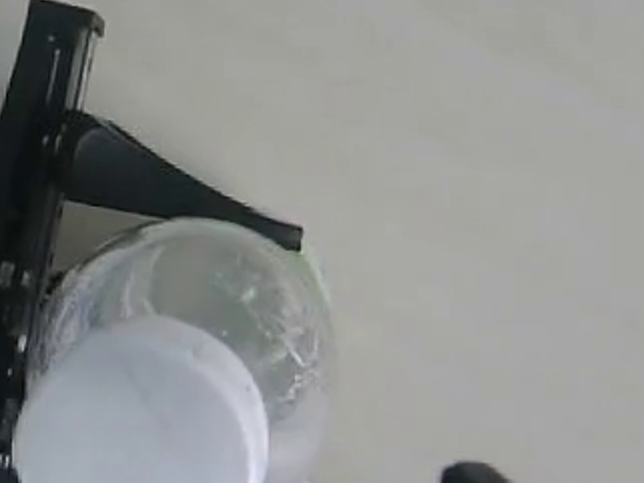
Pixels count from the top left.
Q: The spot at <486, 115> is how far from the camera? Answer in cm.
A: Around 39.4 centimeters
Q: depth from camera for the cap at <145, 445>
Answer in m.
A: Around 0.148 meters
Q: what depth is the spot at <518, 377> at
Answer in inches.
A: Around 15.0 inches
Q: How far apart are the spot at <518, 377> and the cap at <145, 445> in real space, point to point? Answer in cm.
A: Around 25.5 centimeters
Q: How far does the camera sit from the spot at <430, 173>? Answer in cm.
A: Around 39.0 centimeters
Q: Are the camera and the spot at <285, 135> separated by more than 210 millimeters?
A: Yes
